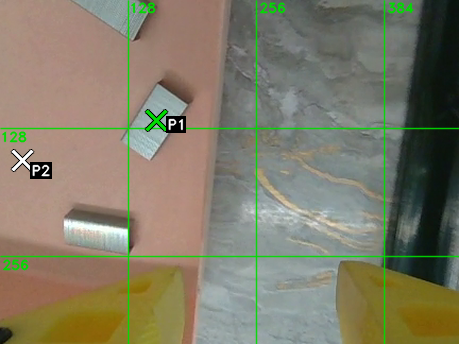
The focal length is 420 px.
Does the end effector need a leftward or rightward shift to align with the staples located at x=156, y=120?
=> left
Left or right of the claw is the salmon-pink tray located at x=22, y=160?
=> left
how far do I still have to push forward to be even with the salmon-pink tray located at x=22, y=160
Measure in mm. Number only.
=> 67
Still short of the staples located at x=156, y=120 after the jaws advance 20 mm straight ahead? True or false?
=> true
